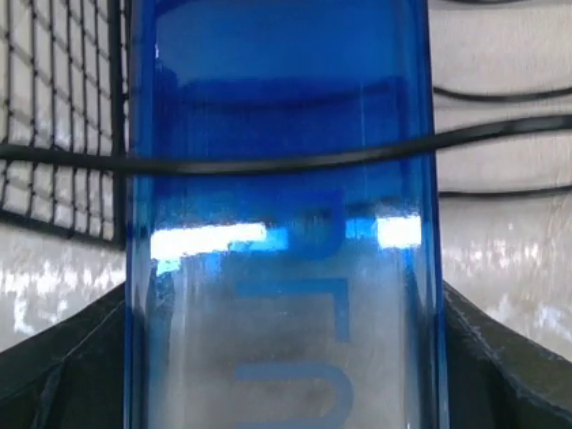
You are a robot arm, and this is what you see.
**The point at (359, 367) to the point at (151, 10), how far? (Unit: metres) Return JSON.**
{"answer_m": 0.078}

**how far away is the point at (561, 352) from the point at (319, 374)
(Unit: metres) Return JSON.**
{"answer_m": 0.140}

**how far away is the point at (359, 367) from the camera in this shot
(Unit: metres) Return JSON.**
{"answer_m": 0.104}

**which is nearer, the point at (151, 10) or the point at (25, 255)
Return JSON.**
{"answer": "point at (151, 10)"}

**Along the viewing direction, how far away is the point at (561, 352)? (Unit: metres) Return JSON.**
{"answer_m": 0.206}

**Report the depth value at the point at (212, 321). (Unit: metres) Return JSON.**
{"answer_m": 0.106}

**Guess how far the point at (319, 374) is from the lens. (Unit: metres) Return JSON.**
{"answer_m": 0.105}

